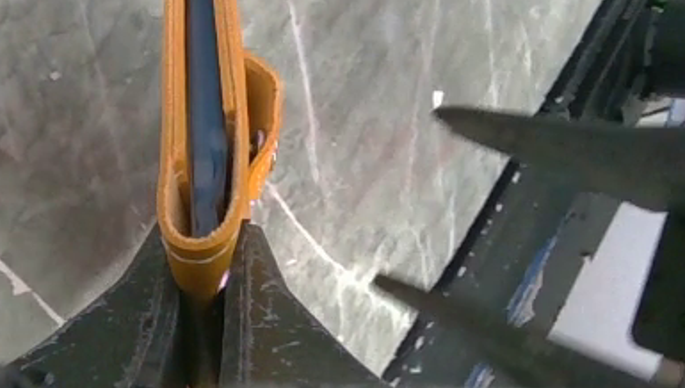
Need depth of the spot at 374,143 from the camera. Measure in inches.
11.9
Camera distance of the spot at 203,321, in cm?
9.3
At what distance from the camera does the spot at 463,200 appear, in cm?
36.8
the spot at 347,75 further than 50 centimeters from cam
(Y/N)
N
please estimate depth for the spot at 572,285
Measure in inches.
18.9
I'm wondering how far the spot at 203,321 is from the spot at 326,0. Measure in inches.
7.5
